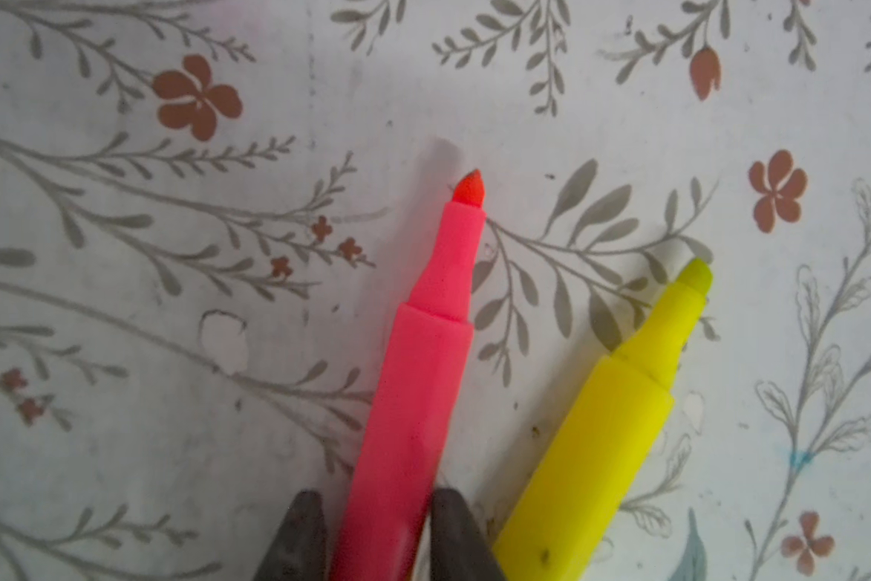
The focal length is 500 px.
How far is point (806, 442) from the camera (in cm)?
11.8
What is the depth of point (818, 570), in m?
0.120
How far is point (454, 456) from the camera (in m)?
0.103
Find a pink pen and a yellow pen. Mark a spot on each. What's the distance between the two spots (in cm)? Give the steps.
Pink pen: at (432, 334), depth: about 9.0 cm
Yellow pen: at (581, 483), depth: about 9.4 cm
Difference in the image plane: about 4.0 cm
Depth difference = 9.4 - 9.0 = 0.4 cm
Straight-line distance = sqrt(difference in the image plane^2 + depth difference^2) = sqrt(4.0^2 + 0.4^2) = 4.0 cm
